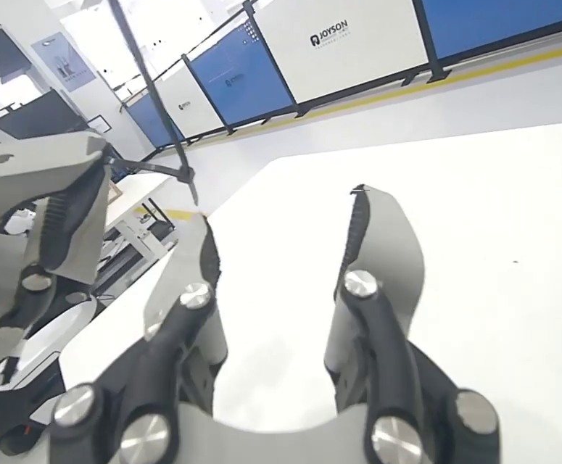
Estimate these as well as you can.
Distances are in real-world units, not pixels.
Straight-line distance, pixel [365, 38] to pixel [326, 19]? ~34.1 cm
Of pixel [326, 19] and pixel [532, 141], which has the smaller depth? pixel [532, 141]
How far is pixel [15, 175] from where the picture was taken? ~10.5 cm
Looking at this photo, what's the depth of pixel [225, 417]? ~30.9 cm
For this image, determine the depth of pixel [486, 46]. ~188.1 cm
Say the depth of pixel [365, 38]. ~232.1 cm
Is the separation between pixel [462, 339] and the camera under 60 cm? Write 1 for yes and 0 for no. 1
